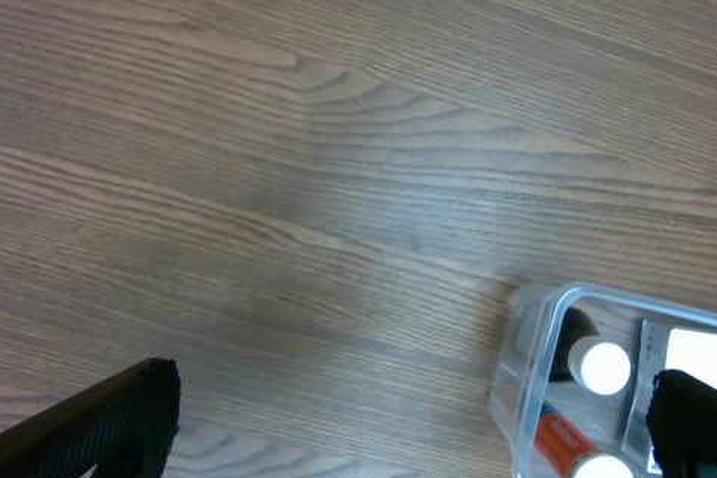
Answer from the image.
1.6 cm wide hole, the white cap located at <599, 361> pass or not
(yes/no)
no
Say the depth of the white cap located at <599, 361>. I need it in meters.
~0.28 m
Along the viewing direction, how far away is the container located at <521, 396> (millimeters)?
~298 mm
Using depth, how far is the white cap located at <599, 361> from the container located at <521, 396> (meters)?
~0.05 m
